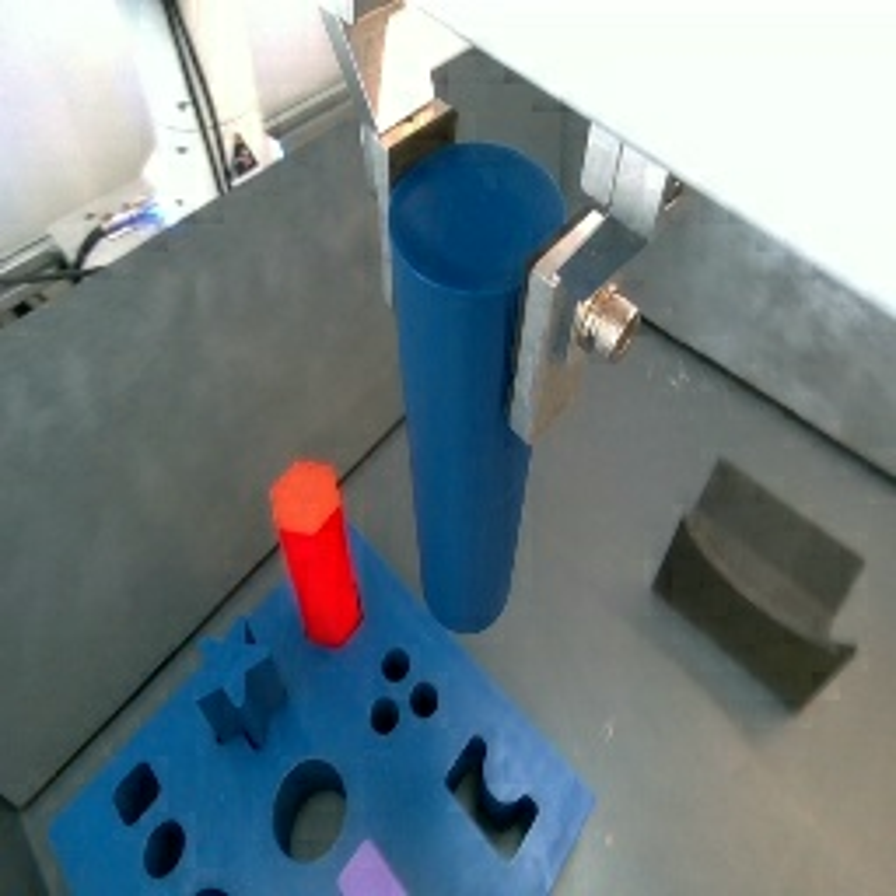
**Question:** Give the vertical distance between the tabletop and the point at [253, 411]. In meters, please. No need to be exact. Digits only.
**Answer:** 0.07

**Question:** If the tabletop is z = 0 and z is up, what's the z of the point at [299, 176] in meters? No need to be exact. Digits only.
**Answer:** 0.15

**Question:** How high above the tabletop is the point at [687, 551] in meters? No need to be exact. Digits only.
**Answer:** 0.05

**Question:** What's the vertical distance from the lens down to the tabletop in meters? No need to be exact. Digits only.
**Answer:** 0.40

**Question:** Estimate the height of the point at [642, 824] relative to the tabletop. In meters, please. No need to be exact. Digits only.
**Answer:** 0.00

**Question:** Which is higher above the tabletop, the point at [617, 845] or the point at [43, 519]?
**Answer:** point at [43, 519]

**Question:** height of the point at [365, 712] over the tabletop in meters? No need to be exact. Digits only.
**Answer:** 0.05

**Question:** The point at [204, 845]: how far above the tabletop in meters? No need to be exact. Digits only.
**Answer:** 0.05

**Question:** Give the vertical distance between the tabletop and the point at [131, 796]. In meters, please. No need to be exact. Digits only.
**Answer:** 0.03

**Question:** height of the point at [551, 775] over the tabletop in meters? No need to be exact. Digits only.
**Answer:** 0.05

